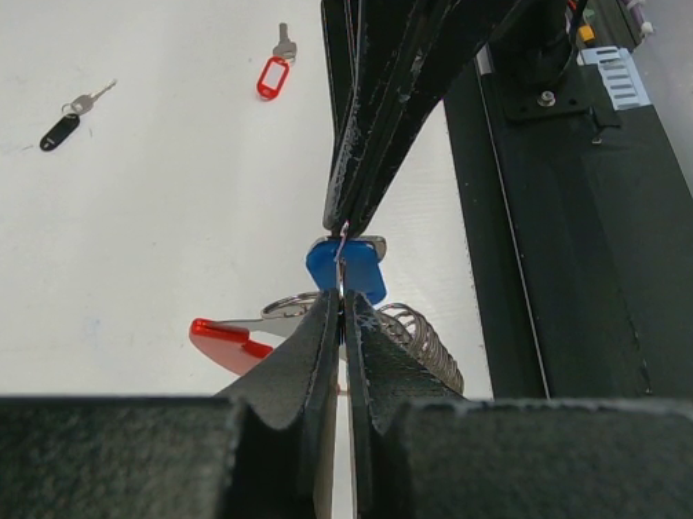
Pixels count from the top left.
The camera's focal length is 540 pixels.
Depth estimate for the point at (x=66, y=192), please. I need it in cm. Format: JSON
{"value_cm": 50.1}
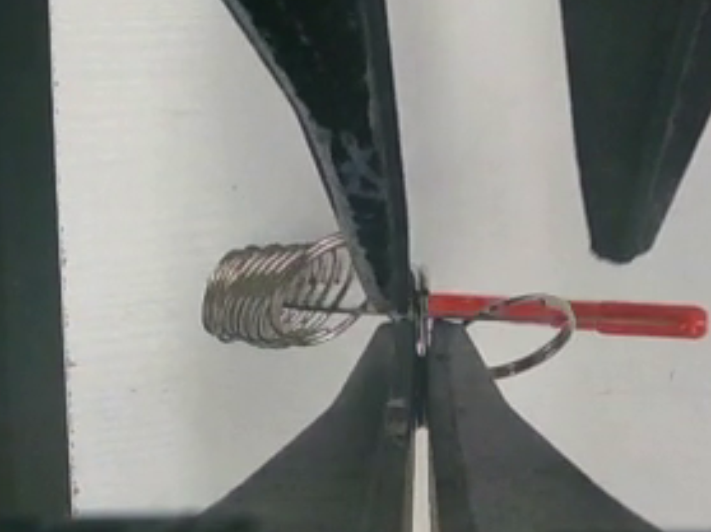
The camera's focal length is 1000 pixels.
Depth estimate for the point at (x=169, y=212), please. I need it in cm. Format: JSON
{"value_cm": 36.7}
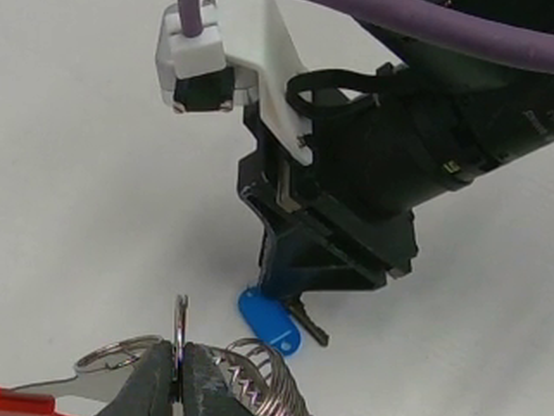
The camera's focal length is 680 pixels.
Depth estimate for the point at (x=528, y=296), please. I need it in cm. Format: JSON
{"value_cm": 40.3}
